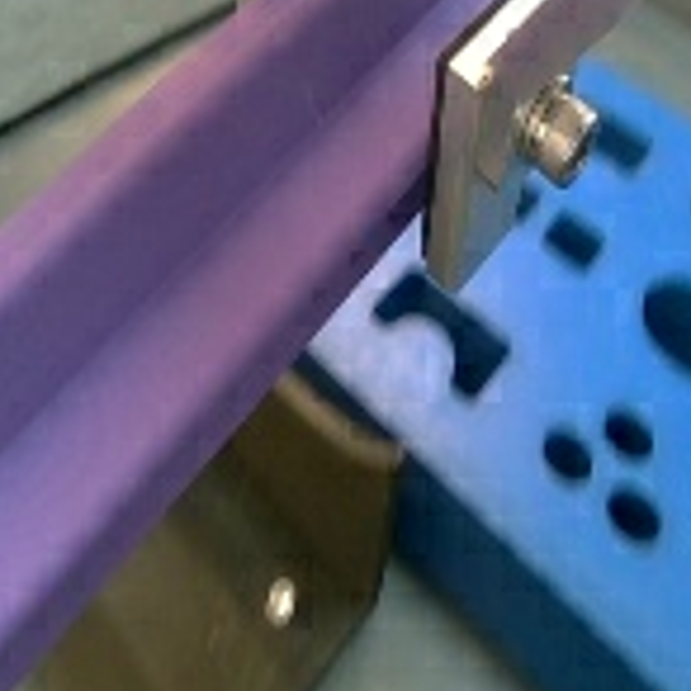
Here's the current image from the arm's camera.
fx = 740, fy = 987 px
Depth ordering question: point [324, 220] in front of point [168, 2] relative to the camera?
Yes
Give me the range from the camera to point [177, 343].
I'd say 123 mm.
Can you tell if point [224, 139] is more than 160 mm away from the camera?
No
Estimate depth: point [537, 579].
Somewhere near 245 mm.
